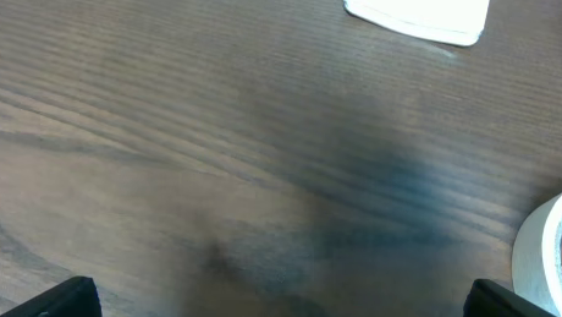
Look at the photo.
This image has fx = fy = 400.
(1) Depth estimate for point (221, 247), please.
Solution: It's roughly 18.0 cm from the lens.
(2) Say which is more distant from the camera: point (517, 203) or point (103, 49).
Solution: Point (103, 49), I'd say.
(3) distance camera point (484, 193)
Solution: Roughly 19.0 cm from the viewpoint.
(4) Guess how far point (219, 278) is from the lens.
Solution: Looks like 17.4 cm.
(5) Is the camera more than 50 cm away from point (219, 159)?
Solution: no
